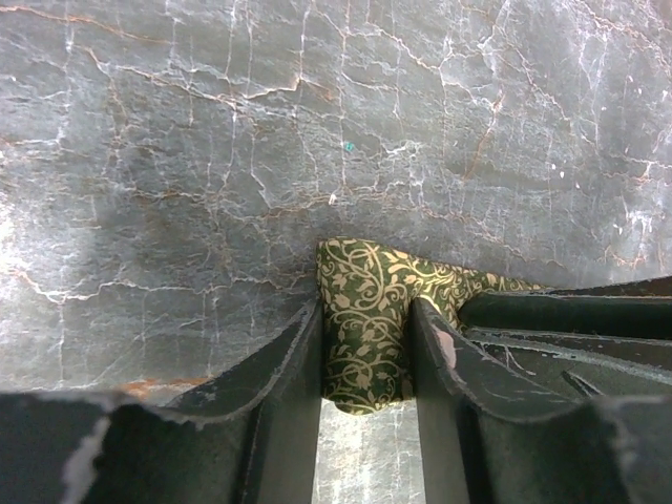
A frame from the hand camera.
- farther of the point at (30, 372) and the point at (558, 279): The point at (558, 279)
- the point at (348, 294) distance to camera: 13.2 cm
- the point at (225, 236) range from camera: 13.9 cm
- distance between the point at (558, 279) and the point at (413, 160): 10.4 cm
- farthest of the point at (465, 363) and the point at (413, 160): The point at (413, 160)
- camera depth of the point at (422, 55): 16.4 cm
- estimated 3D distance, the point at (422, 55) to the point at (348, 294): 9.4 cm
